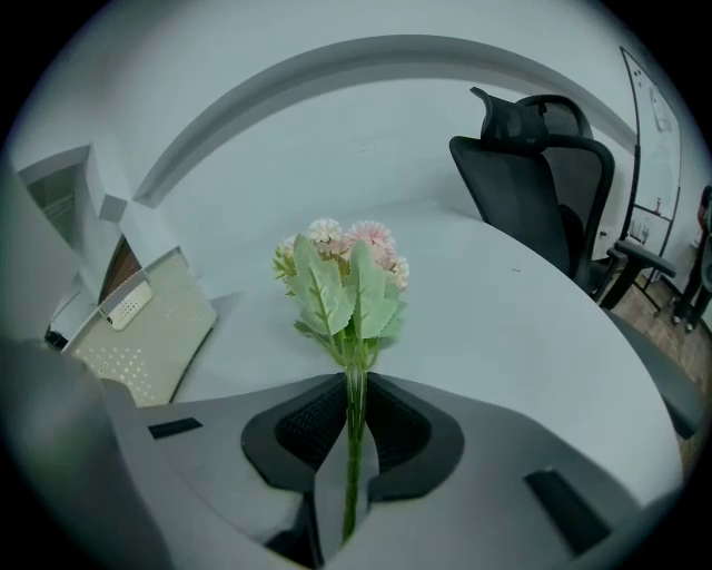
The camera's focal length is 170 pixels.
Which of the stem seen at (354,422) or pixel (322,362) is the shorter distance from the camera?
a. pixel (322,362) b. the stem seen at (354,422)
b
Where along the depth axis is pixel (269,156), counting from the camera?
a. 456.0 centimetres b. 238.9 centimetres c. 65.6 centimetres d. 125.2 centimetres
c
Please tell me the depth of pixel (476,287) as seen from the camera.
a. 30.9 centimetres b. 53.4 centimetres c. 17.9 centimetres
c
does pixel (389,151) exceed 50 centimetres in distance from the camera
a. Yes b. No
a
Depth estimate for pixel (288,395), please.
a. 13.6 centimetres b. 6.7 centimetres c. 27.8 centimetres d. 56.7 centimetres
a
